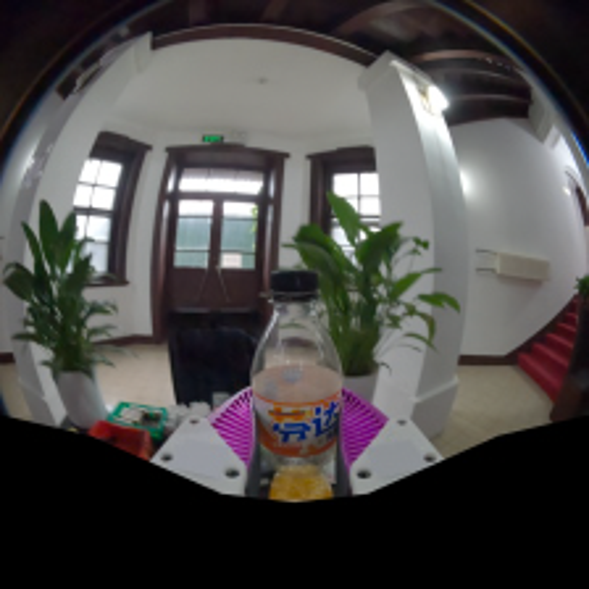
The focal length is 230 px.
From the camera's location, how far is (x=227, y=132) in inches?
116.52

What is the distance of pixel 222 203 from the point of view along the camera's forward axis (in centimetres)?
339.9

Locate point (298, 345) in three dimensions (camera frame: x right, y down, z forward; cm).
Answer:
(0.1, 2.4, 10.3)

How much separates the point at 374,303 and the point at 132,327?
3.621m

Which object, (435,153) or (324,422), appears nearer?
(324,422)

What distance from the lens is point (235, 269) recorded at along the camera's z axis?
3571mm

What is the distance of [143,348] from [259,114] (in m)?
3.767

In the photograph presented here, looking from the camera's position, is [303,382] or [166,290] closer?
[303,382]

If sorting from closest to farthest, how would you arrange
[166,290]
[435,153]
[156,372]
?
[435,153]
[156,372]
[166,290]

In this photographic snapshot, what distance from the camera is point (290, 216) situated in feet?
11.367

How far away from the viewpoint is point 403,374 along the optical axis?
3.750 feet

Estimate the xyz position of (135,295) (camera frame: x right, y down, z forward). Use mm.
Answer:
(-2441, 39, 2868)

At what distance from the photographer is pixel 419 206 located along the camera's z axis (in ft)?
3.474

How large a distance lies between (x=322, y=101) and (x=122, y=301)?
3964mm

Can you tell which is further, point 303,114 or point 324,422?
point 303,114

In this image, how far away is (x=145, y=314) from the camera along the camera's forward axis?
295.5 cm

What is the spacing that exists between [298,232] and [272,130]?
354.6 centimetres

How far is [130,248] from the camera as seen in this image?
9.062 feet

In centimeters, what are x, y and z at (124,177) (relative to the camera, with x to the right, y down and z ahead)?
(-278.4, -188.3, 254.4)

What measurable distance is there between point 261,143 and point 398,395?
3.847m

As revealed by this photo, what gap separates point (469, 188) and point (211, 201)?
3.979 metres

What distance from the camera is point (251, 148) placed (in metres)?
3.068

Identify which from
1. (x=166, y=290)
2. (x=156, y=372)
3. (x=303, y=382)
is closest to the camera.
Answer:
(x=303, y=382)
